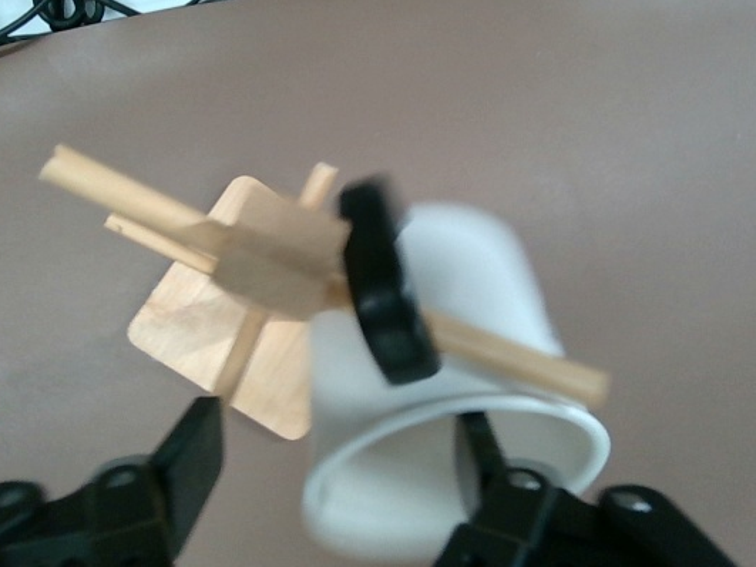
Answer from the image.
How far in the gripper's pointing direction does the cup lie beyond the fingertips? [inches] Format: JSON
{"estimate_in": 0.8}
For alignment with the cup, how should the TCP move across and up or down in its own frame? [inches] Format: JSON Positive means right and up.
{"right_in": 0.5, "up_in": -1.2}
